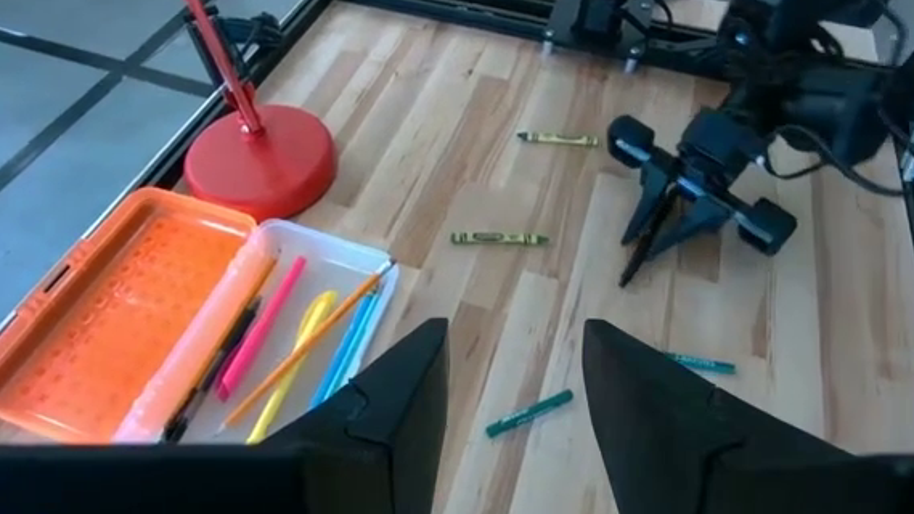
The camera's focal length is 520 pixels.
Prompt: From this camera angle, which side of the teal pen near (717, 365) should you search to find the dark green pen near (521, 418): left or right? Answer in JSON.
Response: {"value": "left"}

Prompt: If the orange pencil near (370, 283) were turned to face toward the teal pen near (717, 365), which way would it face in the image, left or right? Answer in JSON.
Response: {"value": "right"}

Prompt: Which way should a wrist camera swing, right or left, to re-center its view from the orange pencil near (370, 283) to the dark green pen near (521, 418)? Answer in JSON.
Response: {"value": "right"}

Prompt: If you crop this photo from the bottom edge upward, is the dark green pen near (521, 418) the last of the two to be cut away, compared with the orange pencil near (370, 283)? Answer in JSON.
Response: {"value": "no"}

